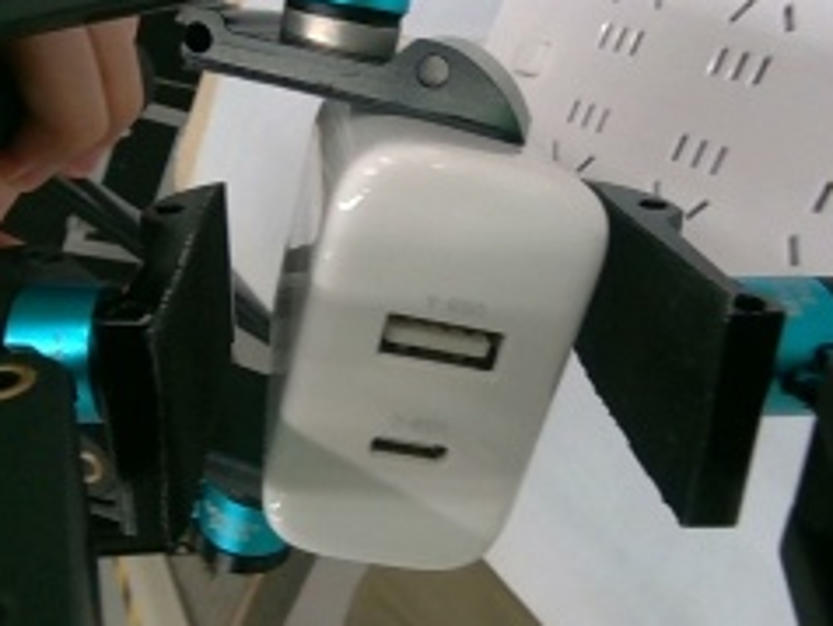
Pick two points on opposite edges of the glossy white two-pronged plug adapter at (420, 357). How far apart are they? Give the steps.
True size: about 4.3 cm
Endpoints: (372, 562), (473, 136)
Size in pixels = sqrt((473 - 372)^2 + (562 - 136)^2) = 438 px
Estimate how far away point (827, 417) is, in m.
0.07
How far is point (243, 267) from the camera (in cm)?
47.9
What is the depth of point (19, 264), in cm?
11.4
